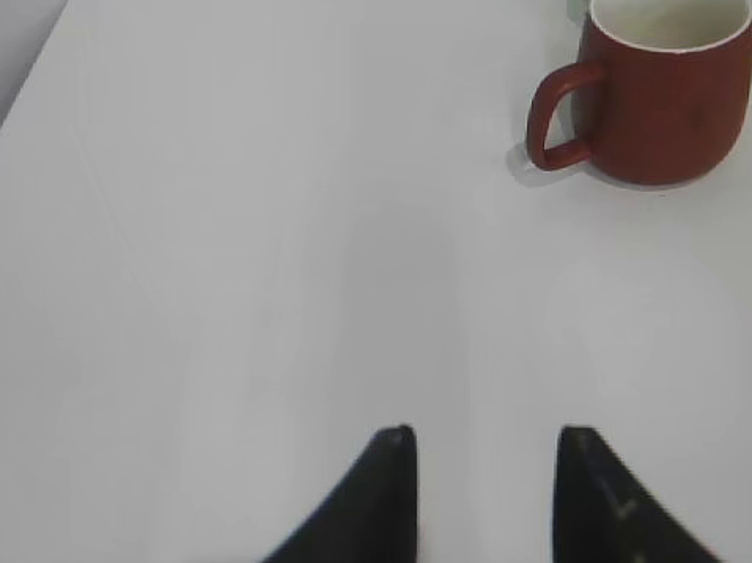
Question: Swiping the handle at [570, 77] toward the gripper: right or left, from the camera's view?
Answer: left

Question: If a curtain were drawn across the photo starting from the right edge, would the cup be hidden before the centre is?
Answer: yes

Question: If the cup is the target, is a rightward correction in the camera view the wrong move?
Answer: no

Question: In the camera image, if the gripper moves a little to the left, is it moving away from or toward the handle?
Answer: away from

